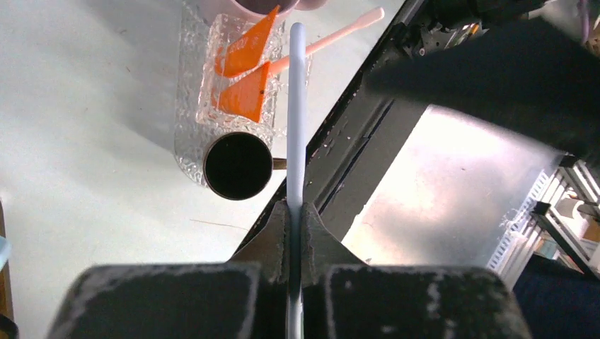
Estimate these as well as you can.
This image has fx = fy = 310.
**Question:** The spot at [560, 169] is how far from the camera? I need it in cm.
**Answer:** That's 66.8cm.

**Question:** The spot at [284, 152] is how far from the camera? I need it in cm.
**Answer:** That's 40.6cm.

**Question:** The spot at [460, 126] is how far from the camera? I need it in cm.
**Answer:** That's 52.3cm.

